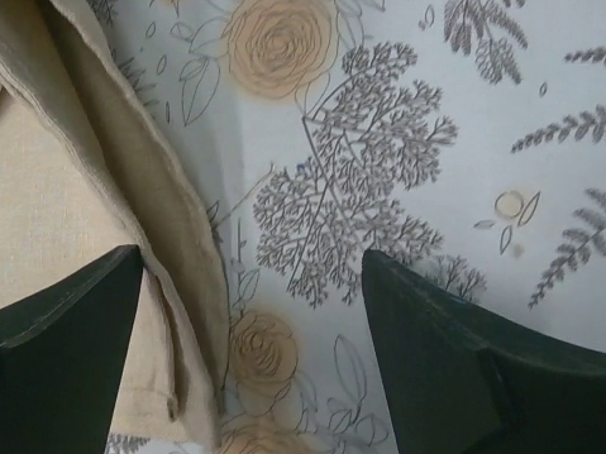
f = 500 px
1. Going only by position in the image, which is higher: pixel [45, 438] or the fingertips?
The fingertips
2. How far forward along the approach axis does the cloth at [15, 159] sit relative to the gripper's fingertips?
About 7 cm
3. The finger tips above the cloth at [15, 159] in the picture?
No
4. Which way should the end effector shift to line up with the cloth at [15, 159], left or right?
Left
